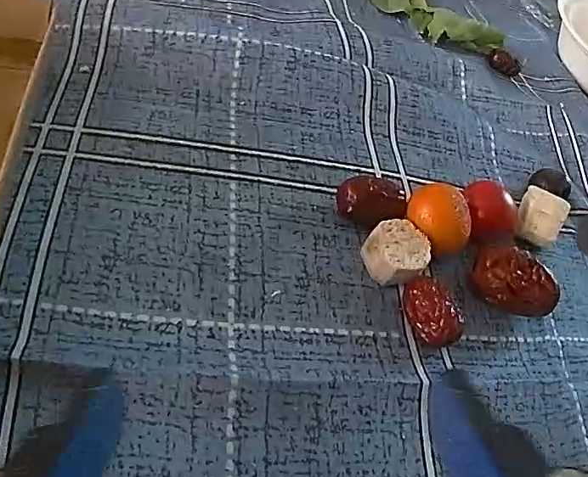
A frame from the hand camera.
- Point x=467, y=131 and point x=214, y=43: which of them is farther from the lens?
= point x=467, y=131
- Point x=80, y=474 and point x=257, y=404: which of them is farther from the lens?
= point x=257, y=404
- Point x=118, y=201 and point x=257, y=0: which of them is farther from the lens?
= point x=257, y=0
- Does point x=149, y=254 sit beyond the 0.24 m mark from the camera?
= no
- how far apart point x=80, y=474 and point x=118, y=201
(in meters)
= 0.133
